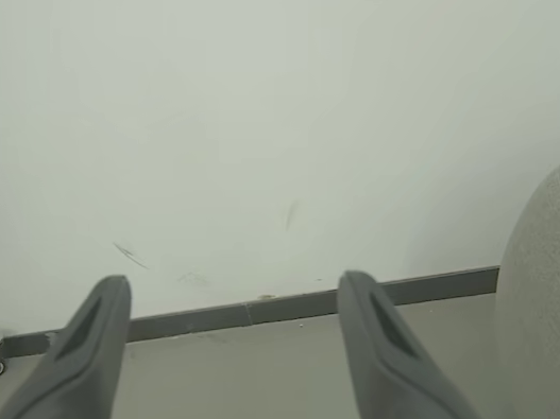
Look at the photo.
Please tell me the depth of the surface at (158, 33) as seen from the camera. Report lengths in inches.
Roughly 27.4 inches.
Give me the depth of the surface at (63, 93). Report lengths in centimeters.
73.2 centimeters, roughly.
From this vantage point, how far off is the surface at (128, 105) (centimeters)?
I'd estimate 73.7 centimeters.
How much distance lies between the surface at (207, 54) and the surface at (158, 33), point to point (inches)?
My estimate is 2.6 inches.
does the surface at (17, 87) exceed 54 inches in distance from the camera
nope
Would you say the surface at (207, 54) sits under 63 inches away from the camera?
yep
